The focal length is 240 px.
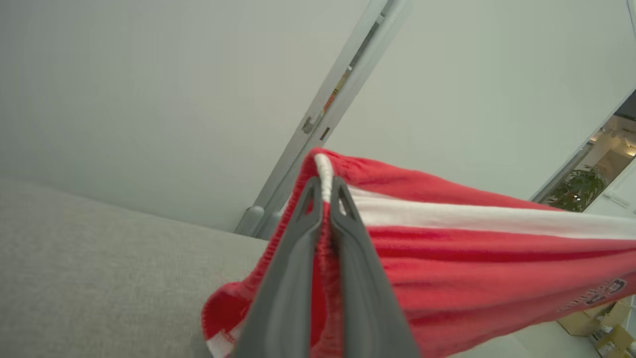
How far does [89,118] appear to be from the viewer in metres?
0.423

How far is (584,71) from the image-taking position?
710 millimetres

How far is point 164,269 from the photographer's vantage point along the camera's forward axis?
221 millimetres

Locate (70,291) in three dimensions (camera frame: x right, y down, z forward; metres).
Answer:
(-0.180, 0.086, 0.166)

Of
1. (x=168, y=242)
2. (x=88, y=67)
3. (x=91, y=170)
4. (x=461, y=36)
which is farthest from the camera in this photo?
(x=461, y=36)

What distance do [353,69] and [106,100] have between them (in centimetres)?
47.4

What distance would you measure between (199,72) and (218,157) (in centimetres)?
17.5

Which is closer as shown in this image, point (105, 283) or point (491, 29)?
point (105, 283)

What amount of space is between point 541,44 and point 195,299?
932 mm

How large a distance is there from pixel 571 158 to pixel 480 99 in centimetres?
61.2

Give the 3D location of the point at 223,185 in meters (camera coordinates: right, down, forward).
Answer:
(-0.219, 0.031, 0.566)

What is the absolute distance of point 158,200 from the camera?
0.537 m

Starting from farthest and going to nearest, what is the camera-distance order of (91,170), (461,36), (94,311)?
(461,36) → (91,170) → (94,311)

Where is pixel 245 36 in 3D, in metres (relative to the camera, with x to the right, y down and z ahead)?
(-0.130, -0.245, 0.433)

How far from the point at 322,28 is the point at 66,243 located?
1.582 ft

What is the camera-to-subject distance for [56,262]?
17.6 centimetres

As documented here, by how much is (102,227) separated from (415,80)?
617 millimetres

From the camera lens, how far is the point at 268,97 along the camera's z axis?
497 millimetres

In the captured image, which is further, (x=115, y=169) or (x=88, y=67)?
(x=115, y=169)

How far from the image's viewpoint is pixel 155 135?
470 mm

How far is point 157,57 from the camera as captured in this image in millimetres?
410

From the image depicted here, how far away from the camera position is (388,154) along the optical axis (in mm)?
656
